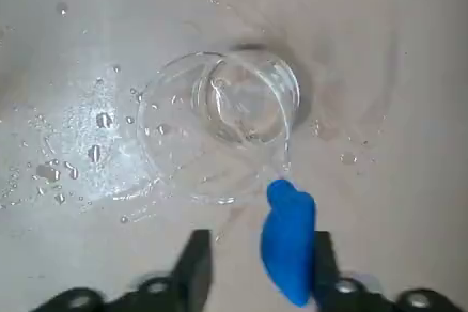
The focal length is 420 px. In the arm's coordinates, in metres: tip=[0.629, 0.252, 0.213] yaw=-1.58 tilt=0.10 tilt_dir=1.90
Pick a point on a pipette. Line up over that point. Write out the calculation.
Pipette: pixel (287, 238)
Spot straight below the gripper: (262, 249)
Gap right in the image ≈ 0.011 m
Gap up in the image ≈ 0.012 m
Image right, in the arm's axes = (cos(yaw), sin(yaw)) = (cos(-1.58), sin(-1.58)) = (-0.009, -1.000)
Image up, in the arm's axes = (-sin(yaw), cos(yaw)) = (1.000, -0.009)
Move = gap right · image right + gap up · image up = 0.011 · (-0.009, -1.000) + 0.012 · (1.000, -0.009) = (0.012, -0.011) m
Goal = tip + move = (0.629, 0.252) + (0.012, -0.011) = (0.641, 0.241) m
Distance to move = √(0.012² + (-0.011)²) = 0.016 m
Lined up before the move (within 0.02 m)? 0.016 < 0.02, so yes
